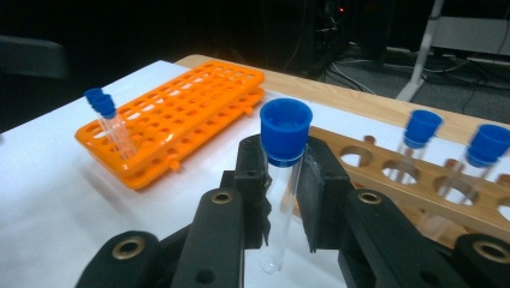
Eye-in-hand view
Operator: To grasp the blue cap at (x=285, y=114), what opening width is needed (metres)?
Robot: ~0.013 metres
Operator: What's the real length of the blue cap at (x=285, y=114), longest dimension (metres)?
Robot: ~0.020 metres
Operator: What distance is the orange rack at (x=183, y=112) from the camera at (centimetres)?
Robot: ~33.0 centimetres
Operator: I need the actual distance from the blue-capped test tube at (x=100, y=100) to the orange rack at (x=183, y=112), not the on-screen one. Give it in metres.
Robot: ~0.107 metres
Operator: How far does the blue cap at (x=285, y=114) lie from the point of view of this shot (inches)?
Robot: ~2.9 inches
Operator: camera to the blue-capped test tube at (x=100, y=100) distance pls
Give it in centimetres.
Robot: ~23.5 centimetres
